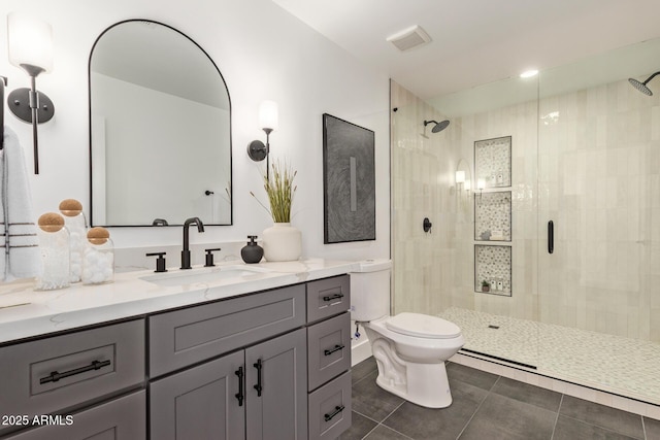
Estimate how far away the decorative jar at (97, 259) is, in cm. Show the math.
Edge pixels: (98, 226), (97, 284)
True size ≈ 19.9 cm
Apparent size = √((98 - 97)² + (284 - 226)²) = 58 px
Focal length ≈ 320 px
Depth = focal length × true size / apparent size = 320 × 19.9 / 58 = 109.8 cm
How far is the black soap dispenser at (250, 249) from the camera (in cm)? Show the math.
Edge pixels: (251, 235), (251, 263)
True size ≈ 15.1 cm
Apparent size = 263 - 235 = 28 px
Depth = focal length × true size / apparent size = 320 × 15.1 / 28 = 172.6 cm
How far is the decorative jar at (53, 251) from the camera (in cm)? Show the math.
Edge pixels: (53, 212), (53, 289)
True size ≈ 24.2 cm
Apparent size = 289 - 212 = 77 px
Depth = focal length × true size / apparent size = 320 × 24.2 / 77 = 100.6 cm
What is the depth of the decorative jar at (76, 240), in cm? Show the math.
Edge pixels: (67, 198), (80, 281)
True size ≈ 28.8 cm
Apparent size = √((80 - 67)² + (281 - 198)²) = 84 px
Depth = focal length × true size / apparent size = 320 × 28.8 / 84 = 109.7 cm
